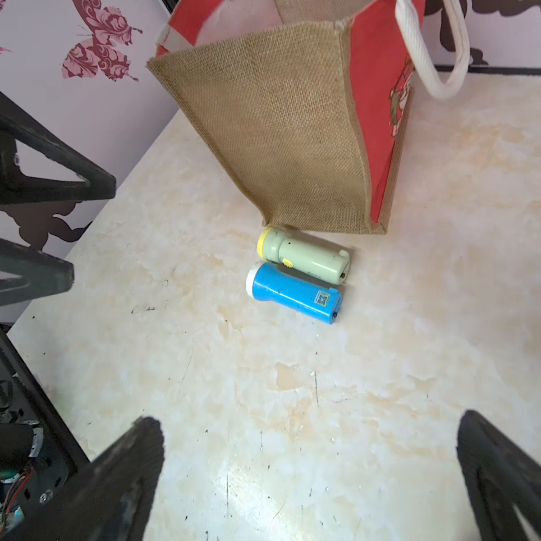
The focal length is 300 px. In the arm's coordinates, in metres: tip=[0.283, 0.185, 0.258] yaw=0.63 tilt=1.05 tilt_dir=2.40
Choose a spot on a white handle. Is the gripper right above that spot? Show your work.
White handle: at (442, 89)
Spot straight below the gripper: (392, 453)
Error right in the picture ~ 0.094 m
Error up in the picture ~ 0.257 m
Picture right, in the arm's axes = (cos(yaw), sin(yaw)) = (cos(0.63), sin(0.63)) = (0.808, 0.589)
Picture up, in the arm's axes = (-sin(yaw), cos(yaw)) = (-0.589, 0.808)
Move = error right * picture right + error up * picture up = 0.094 * (0.808, 0.589) + 0.257 * (-0.589, 0.808) = (-0.075, 0.263) m
New position = tip + move = (0.283, 0.185) + (-0.075, 0.263) = (0.208, 0.448) m
Distance to move = sqrt((-0.075)**2 + 0.263**2) = 0.273 m
Lined up (within 0.02 m)? 0.273 >= 0.02, so no
